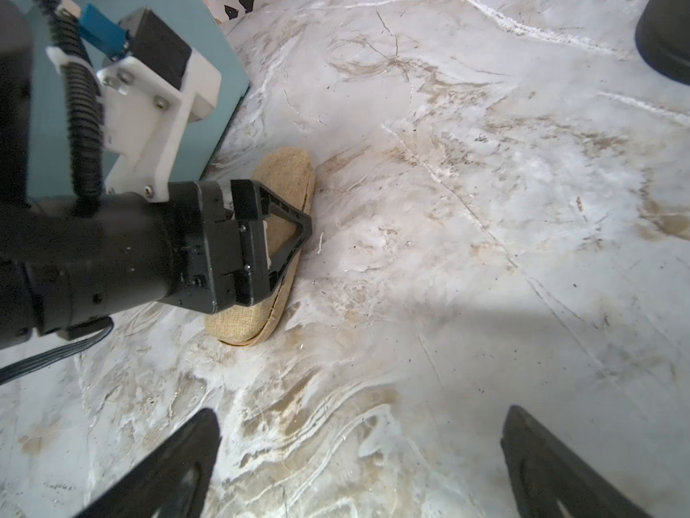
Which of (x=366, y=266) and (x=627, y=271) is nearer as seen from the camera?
(x=627, y=271)

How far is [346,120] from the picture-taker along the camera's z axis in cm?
28.5

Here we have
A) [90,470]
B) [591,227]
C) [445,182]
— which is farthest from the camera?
[90,470]

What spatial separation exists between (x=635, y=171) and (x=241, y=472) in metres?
0.30

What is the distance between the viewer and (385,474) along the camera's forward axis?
0.16m

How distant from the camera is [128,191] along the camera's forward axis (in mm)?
164

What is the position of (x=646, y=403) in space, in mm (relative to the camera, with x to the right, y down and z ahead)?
(136, 61, 124)

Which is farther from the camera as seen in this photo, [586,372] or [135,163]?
[135,163]

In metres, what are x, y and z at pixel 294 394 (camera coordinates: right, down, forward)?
(-0.033, 0.085, 0.198)

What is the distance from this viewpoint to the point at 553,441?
74 mm

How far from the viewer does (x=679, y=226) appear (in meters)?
0.14

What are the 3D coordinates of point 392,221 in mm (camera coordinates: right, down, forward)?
(37, -27, 217)

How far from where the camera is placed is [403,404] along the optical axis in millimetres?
167

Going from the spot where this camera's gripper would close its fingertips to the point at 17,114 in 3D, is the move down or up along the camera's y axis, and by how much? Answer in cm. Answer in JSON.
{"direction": "up", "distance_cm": 8.6}

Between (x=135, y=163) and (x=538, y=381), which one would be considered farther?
(x=135, y=163)

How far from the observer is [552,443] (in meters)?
0.07

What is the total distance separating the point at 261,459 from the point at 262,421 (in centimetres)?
2.0

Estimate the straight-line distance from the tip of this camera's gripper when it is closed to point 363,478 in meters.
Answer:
0.09

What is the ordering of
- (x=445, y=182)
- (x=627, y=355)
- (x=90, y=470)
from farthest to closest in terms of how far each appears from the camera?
(x=90, y=470), (x=445, y=182), (x=627, y=355)

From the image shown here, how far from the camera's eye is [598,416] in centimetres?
12.9

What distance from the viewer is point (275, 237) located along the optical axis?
0.694 feet

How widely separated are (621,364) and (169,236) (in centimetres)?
23.2

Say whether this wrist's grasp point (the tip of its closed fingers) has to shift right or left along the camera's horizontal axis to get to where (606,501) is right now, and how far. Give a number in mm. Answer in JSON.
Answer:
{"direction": "right", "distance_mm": 48}

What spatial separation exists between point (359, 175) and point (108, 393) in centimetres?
28.8

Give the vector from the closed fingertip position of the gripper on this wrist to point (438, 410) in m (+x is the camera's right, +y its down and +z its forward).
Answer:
(0.046, 0.028, 0.063)

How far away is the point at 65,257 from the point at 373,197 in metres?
0.18
